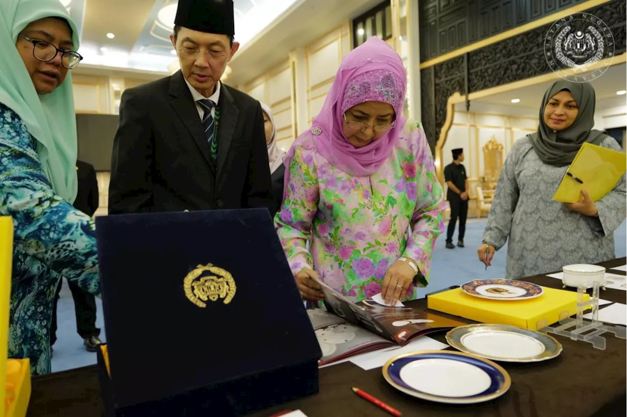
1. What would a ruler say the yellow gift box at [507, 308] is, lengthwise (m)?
0.39 m
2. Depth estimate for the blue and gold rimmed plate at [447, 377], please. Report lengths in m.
1.14 m
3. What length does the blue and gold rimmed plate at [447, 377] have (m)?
0.24 m
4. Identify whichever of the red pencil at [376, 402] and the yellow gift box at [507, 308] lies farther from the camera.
the yellow gift box
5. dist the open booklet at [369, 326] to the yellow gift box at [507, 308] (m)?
0.35 m
